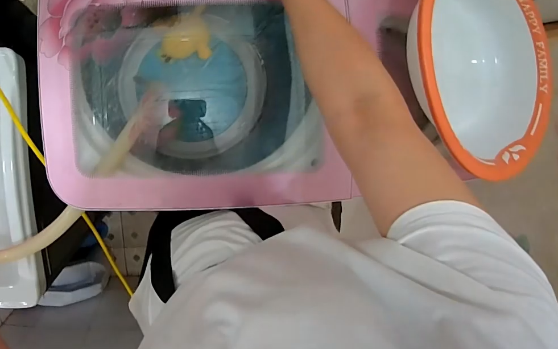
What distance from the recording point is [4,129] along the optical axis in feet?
1.475

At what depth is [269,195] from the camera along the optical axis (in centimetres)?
51.8

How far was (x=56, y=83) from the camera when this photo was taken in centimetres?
39.1

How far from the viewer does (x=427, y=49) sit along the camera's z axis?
40.6 cm

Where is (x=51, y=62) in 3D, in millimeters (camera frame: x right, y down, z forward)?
(-300, -157, 383)

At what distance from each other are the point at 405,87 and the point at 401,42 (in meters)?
0.078

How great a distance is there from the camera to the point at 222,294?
0.265 metres

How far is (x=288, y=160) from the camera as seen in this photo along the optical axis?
0.570 metres

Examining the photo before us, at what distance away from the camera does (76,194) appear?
425mm

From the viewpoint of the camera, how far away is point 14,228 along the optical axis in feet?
1.546

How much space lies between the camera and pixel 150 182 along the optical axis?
1.570ft

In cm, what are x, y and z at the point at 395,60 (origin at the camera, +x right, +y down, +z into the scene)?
(20.4, -18.4, 54.3)

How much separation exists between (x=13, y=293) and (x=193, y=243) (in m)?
0.396

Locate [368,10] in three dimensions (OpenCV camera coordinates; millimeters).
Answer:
(154, -253, 499)
